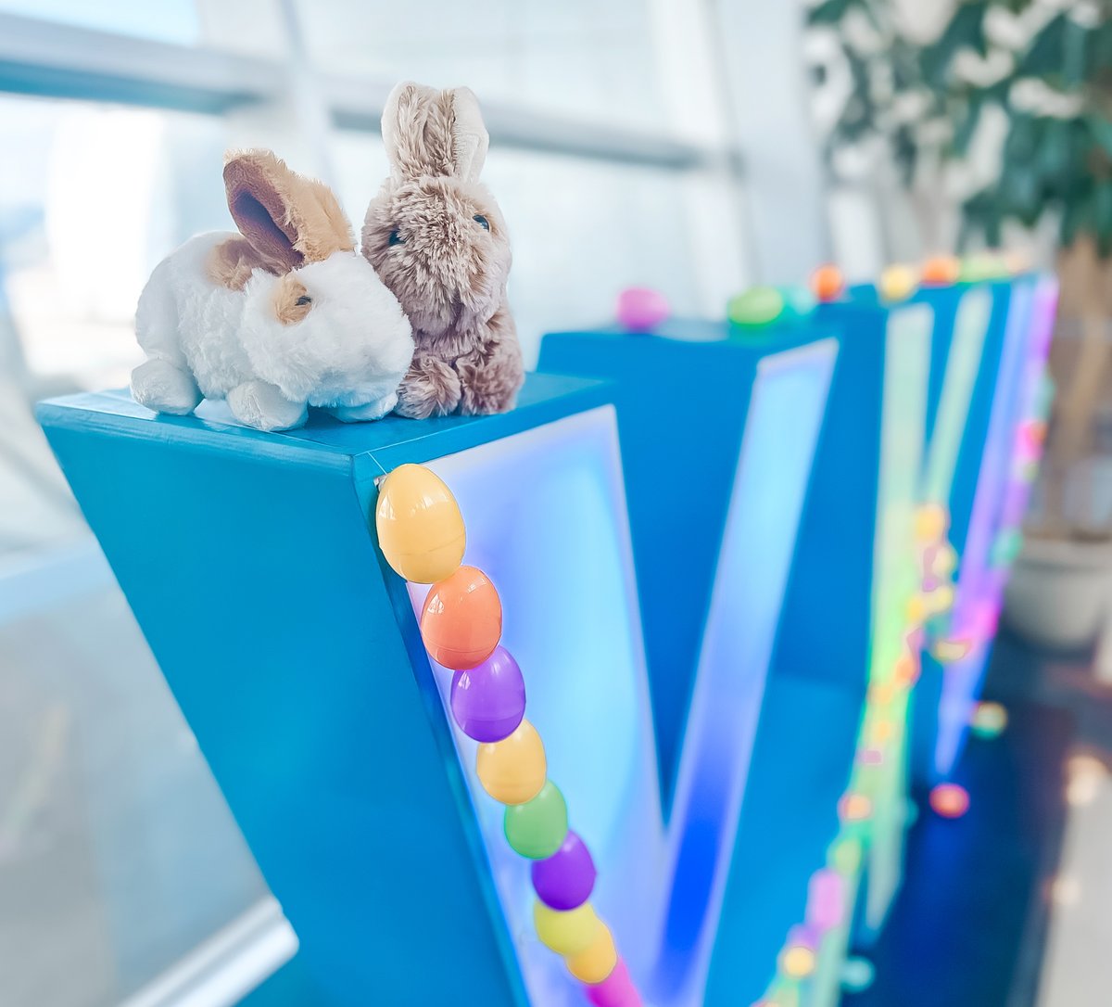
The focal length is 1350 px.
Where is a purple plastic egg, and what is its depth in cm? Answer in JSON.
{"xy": [489, 697], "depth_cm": 72.0}
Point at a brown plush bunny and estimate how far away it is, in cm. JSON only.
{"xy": [443, 256], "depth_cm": 74.7}
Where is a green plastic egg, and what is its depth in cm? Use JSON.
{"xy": [538, 823], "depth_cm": 77.7}
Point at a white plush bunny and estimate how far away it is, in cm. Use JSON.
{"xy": [271, 311], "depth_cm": 71.2}
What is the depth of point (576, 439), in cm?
83.7
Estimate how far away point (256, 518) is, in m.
0.735
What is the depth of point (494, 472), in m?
0.769
